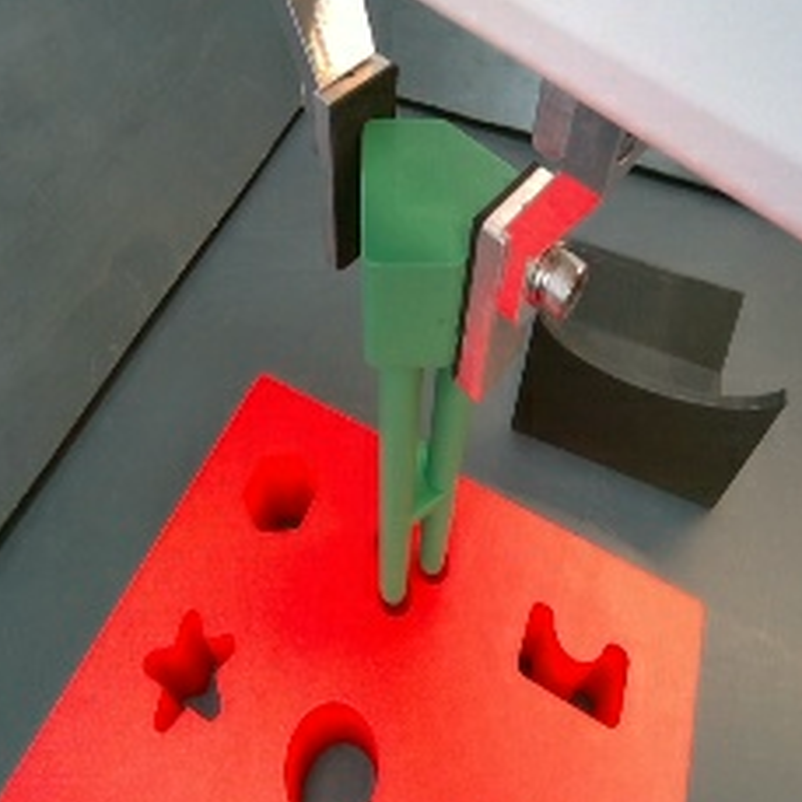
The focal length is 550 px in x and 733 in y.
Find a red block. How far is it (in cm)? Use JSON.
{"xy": [541, 695], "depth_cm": 21.7}
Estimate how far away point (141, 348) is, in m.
0.373
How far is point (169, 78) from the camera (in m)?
0.408
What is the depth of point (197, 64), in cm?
42.7
